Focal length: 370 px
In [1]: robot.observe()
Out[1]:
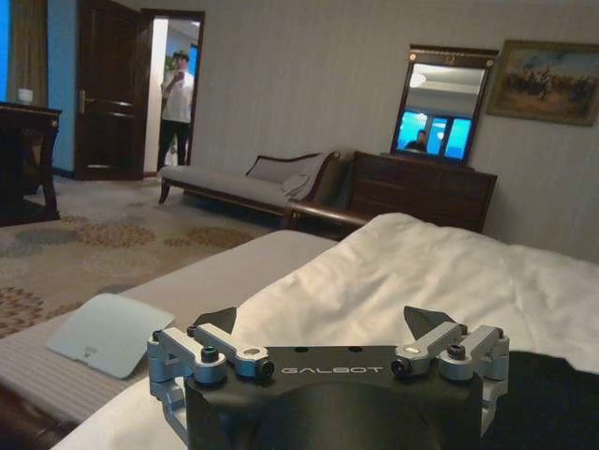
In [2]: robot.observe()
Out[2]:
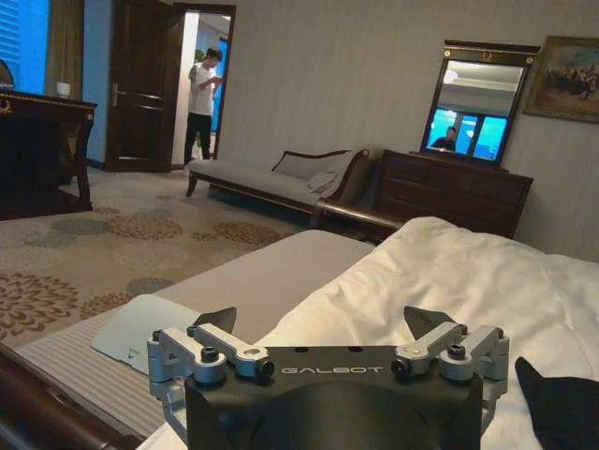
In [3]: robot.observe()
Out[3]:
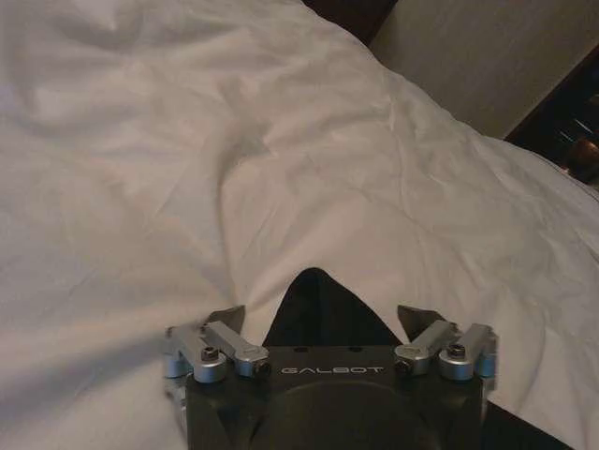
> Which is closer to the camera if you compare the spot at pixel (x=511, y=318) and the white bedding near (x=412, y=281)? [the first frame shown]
The spot at pixel (x=511, y=318)
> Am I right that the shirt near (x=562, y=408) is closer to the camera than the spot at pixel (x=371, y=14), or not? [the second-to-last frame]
Yes
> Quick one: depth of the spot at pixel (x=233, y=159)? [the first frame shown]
425 centimetres
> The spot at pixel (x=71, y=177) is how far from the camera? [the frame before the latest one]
324 centimetres
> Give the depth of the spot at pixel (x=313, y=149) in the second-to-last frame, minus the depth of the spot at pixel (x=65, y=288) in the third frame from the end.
217 centimetres
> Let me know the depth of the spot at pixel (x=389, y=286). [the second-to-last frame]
75 centimetres
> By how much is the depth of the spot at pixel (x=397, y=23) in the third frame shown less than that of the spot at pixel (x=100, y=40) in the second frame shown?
94 centimetres
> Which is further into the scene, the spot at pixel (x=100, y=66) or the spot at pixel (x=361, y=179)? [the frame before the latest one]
The spot at pixel (x=100, y=66)
